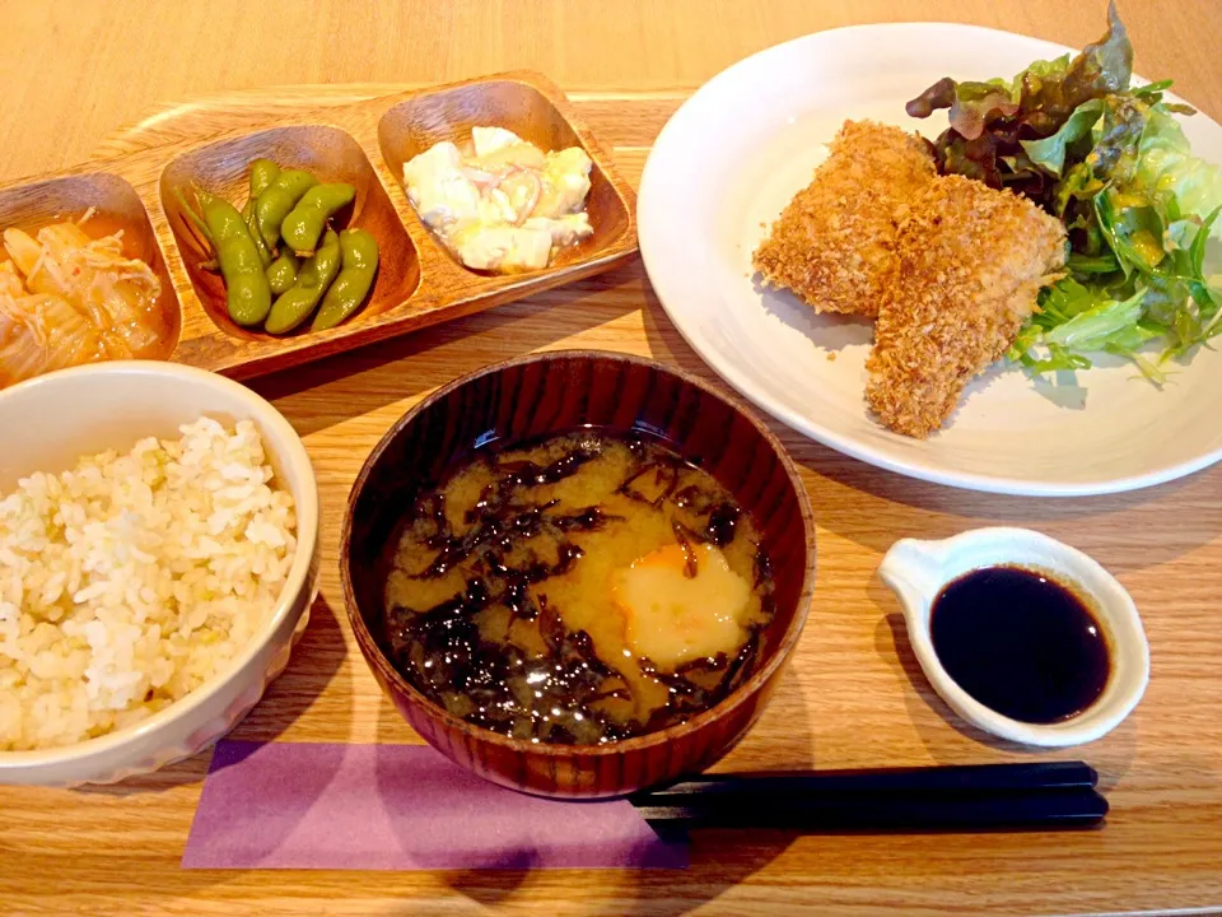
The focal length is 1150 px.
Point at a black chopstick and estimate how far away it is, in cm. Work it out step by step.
Location: (884, 800)
Opposite edges: (635, 804), (1101, 796)
Size in pixels = sqrt((1101 - 635)**2 + (804 - 796)**2) = 466 px
Real size ~ 11.4 cm
Distance = focal length * real size / size in pixels = 1150 * 11.4 / 466 = 28.1 cm
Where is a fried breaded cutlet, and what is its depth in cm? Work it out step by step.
Location: (955, 296)
Opposite edges: (889, 426), (1008, 191)
Size in pixels = sqrt((1008 - 889)**2 + (426 - 191)**2) = 263 px
Real size ~ 8.5 cm
Distance = focal length * real size / size in pixels = 1150 * 8.5 / 263 = 37.2 cm
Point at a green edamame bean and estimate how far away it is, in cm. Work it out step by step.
Location: (236, 260)
Opposite edges: (213, 194), (257, 324)
Size in pixels = sqrt((257 - 213)**2 + (324 - 194)**2) = 137 px
Real size ~ 4.6 cm
Distance = focal length * real size / size in pixels = 1150 * 4.6 / 137 = 38.6 cm
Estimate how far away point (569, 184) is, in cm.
41.2
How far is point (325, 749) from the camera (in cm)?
29.5
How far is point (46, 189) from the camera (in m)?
0.39
